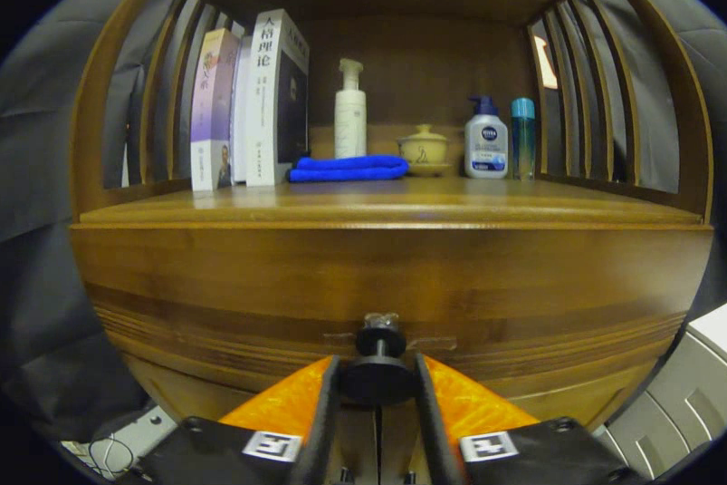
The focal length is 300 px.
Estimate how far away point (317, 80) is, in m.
0.428
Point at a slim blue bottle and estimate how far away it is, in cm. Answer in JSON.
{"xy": [523, 137], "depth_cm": 37.4}
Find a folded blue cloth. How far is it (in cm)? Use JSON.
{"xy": [347, 169], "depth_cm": 31.6}
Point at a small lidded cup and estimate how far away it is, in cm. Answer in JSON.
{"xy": [424, 149], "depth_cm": 37.7}
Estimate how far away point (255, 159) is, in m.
0.289
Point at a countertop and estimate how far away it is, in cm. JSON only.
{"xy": [395, 208], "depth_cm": 14.3}
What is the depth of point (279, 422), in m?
0.077
